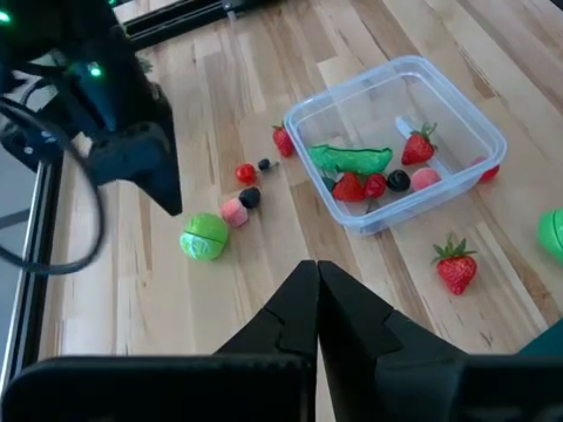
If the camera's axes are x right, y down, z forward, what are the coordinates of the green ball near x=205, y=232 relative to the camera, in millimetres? (-88, 19, 405)
